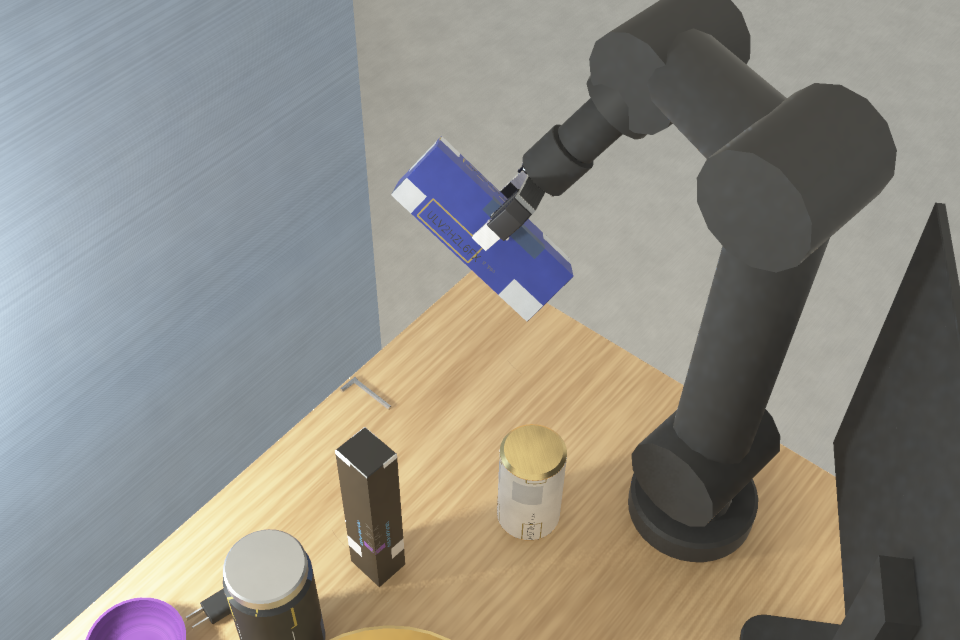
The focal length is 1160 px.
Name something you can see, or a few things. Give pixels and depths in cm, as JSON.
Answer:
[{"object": "can", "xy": [531, 481], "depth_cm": 111.2}, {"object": "hex key", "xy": [366, 390], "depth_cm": 132.0}]

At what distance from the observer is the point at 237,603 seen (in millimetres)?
1003

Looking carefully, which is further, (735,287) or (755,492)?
(755,492)

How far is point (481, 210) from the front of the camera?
116.4 centimetres

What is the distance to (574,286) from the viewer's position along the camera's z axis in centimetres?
232.7

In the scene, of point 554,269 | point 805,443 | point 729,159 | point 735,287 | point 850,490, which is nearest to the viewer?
point 729,159

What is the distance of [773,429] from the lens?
3.711 ft

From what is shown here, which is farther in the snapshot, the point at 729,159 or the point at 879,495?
the point at 879,495

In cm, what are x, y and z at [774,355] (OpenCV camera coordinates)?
(24.8, 3.0, 97.3)

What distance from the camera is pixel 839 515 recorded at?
3.684ft

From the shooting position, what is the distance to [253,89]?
1.27 metres

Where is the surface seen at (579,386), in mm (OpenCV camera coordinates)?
(115, 77, 1333)

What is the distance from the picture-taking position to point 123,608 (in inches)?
44.13

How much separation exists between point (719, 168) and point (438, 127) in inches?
73.08

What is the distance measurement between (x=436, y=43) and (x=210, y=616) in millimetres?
1984

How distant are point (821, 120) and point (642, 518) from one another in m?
0.50

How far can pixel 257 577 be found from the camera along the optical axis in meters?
1.00

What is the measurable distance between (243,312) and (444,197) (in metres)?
0.42
